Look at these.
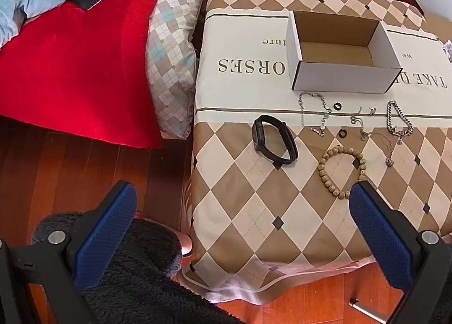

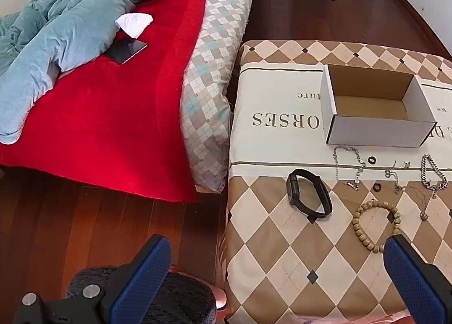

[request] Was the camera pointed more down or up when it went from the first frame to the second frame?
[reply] Up.
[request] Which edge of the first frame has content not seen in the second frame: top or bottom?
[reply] Bottom.
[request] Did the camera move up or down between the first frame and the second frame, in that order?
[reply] Up.
